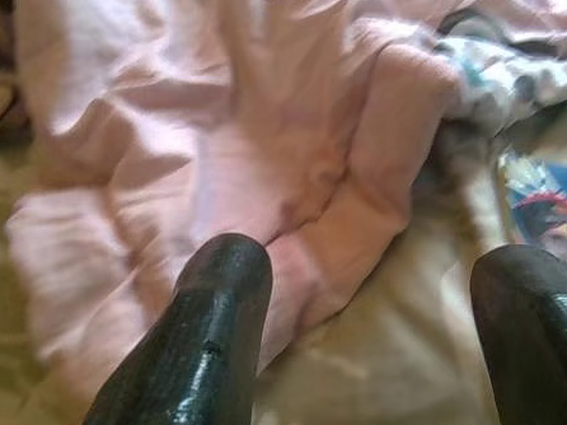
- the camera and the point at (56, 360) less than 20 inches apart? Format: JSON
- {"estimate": true}
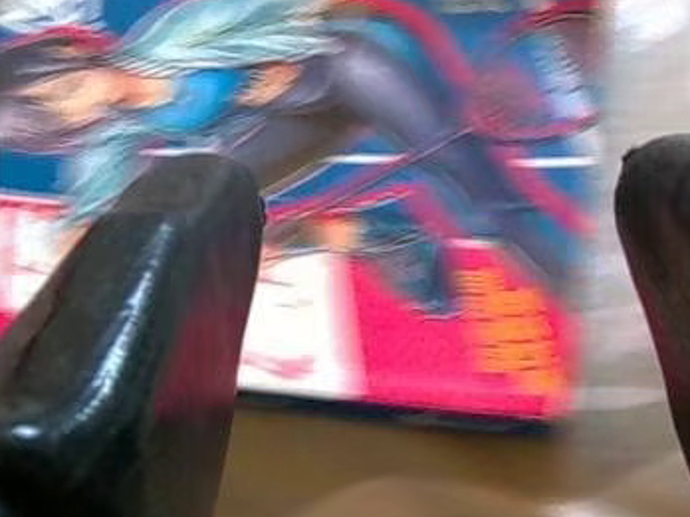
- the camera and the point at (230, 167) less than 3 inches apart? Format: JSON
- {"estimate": false}
